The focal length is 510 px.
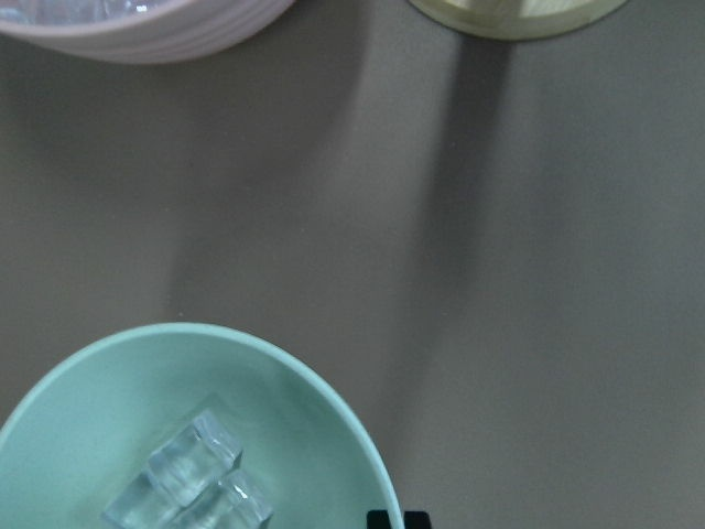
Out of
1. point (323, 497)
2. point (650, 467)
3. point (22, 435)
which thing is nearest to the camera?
point (22, 435)

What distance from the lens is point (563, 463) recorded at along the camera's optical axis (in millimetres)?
239

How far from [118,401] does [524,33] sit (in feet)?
0.774

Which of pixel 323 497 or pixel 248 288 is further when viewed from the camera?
pixel 248 288

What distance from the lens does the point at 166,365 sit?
186 mm

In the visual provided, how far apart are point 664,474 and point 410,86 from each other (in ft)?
0.718

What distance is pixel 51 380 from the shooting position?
17.2 cm

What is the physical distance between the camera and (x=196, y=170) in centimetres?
26.6

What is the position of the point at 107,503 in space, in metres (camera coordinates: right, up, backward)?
(-0.090, -0.087, -0.185)

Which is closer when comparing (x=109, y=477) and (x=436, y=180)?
(x=109, y=477)

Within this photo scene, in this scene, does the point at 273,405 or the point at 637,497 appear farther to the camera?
the point at 637,497

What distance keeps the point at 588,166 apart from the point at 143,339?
0.686 ft

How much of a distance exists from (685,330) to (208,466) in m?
0.217

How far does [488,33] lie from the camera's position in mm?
242

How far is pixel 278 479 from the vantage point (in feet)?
0.656

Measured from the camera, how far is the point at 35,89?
27.9 centimetres

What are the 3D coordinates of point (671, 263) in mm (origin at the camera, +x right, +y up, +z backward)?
(147, 0, -236)

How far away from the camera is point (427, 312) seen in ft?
0.817

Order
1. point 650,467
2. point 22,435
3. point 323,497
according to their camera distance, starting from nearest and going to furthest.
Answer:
point 22,435 → point 323,497 → point 650,467

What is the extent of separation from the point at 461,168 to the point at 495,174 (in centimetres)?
1.7

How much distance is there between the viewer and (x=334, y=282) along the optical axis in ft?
0.837

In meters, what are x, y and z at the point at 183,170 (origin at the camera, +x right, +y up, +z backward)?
(-0.089, 0.048, -0.267)

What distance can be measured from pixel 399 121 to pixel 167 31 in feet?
0.408
